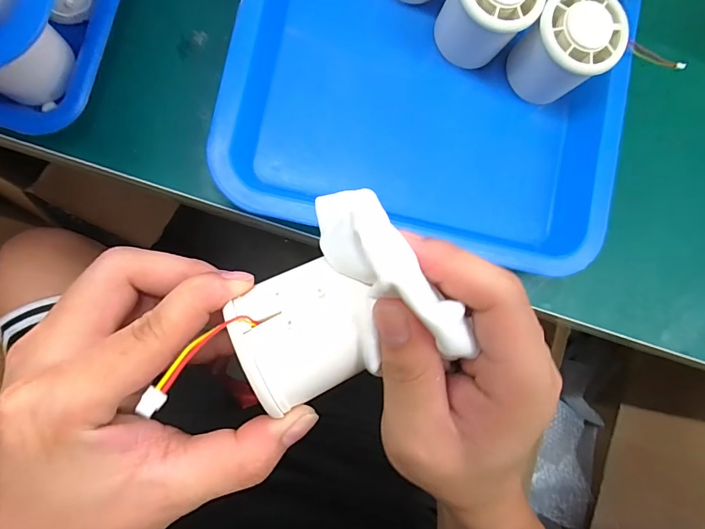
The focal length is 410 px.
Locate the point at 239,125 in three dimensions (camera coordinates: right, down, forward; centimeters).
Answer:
(-7.0, -8.6, 25.4)

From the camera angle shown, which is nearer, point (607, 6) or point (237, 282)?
point (237, 282)

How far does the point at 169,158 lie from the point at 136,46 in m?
0.078

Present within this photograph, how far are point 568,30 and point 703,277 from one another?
0.716 feet

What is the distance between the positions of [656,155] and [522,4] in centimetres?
18.3

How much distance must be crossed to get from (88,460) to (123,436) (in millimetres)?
12

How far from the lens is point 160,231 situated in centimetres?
67.1

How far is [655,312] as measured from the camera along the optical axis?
0.316m

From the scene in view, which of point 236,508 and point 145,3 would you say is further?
point 236,508

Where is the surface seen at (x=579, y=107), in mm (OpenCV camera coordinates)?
(159, -111, 286)

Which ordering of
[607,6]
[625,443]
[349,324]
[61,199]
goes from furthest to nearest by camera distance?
[625,443]
[61,199]
[607,6]
[349,324]

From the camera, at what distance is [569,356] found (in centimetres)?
100.3

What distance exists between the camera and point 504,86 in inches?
11.88

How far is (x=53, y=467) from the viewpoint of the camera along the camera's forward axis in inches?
5.30

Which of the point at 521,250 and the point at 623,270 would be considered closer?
the point at 521,250

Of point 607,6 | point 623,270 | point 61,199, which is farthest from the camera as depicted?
point 61,199

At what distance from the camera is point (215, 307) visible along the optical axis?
156 millimetres

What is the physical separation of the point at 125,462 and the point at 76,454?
0.016m

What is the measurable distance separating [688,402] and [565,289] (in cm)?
60.4

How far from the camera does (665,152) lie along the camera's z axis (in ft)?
1.098

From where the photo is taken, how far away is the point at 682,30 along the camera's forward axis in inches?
12.97

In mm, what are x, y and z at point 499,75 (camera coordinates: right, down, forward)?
(110, -141, 304)

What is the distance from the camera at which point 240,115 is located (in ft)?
0.830
